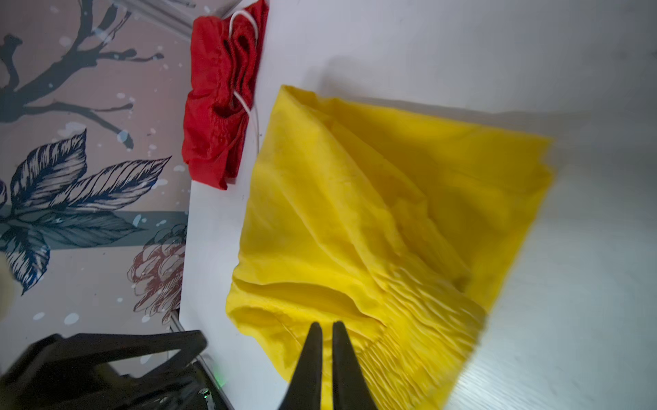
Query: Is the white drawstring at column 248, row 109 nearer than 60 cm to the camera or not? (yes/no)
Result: yes
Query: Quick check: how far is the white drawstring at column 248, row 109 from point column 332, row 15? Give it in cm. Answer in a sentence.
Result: A string stretched from the white drawstring at column 248, row 109 to point column 332, row 15 would measure 19.0 cm.
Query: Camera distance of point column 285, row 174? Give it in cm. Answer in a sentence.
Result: In camera coordinates, point column 285, row 174 has a depth of 22.2 cm.
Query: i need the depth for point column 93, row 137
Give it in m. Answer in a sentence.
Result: The range from the camera to point column 93, row 137 is 0.515 m.
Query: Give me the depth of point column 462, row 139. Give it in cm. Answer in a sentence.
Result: The distance from the camera to point column 462, row 139 is 17.3 cm.
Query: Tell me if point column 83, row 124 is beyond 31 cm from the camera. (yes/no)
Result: yes
